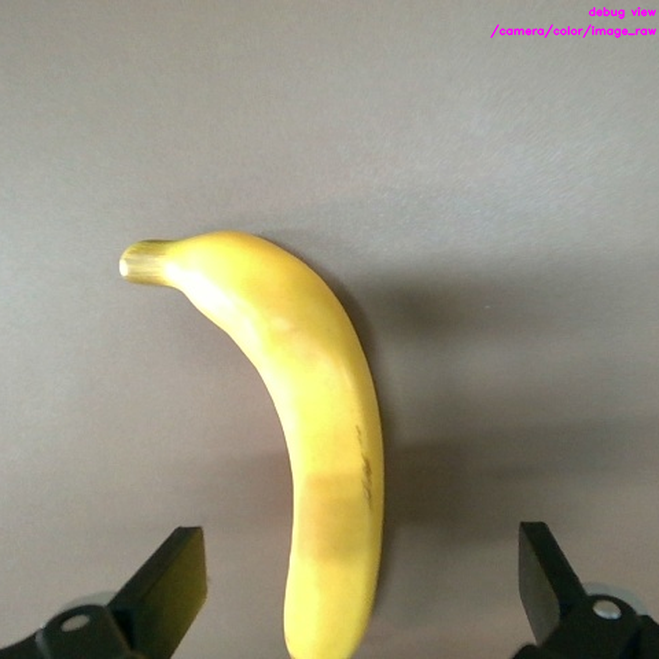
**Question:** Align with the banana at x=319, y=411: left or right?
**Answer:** left

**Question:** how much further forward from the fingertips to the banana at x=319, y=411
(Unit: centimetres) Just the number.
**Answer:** 3.3

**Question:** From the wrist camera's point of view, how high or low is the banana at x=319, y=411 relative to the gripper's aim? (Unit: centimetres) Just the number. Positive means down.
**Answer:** -3.2

